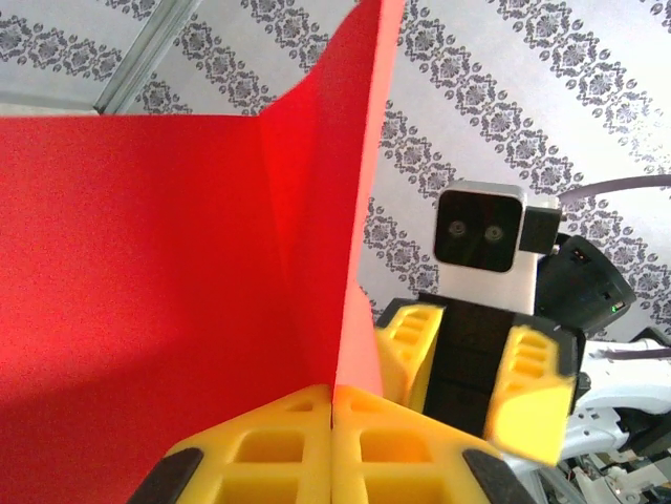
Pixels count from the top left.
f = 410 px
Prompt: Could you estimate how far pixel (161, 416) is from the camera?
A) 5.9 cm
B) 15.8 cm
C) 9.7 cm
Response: C

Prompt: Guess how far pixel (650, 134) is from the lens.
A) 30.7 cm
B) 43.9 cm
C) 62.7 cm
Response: C

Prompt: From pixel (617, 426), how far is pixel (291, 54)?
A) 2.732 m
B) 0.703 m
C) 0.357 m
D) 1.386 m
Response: B

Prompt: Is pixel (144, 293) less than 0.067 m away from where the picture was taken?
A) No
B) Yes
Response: A

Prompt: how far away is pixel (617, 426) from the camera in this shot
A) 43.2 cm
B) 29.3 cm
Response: A

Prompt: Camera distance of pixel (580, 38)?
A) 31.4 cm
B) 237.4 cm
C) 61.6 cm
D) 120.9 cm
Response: C

